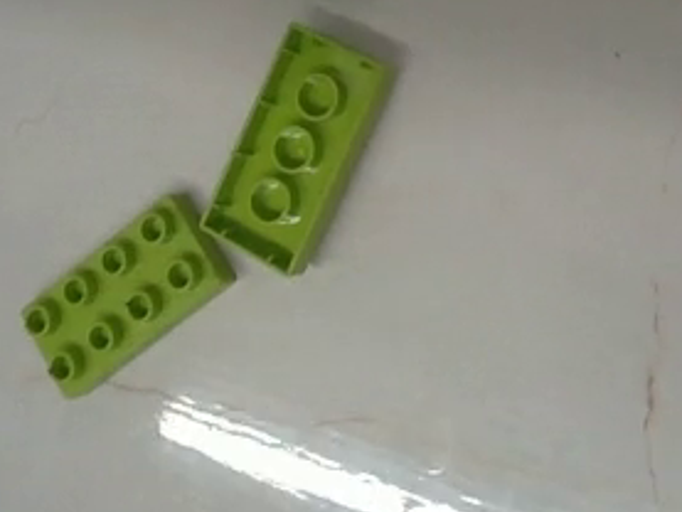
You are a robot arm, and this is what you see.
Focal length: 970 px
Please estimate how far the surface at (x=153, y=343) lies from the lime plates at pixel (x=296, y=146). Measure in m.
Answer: Close to 0.075 m.
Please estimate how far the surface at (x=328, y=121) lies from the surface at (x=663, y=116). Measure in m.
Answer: Close to 0.091 m.
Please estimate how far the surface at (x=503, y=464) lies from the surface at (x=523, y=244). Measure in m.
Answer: Close to 0.058 m.
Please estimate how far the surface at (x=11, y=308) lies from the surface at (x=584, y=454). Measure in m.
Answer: Close to 0.184 m.
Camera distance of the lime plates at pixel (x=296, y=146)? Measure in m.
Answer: It's about 0.273 m away.
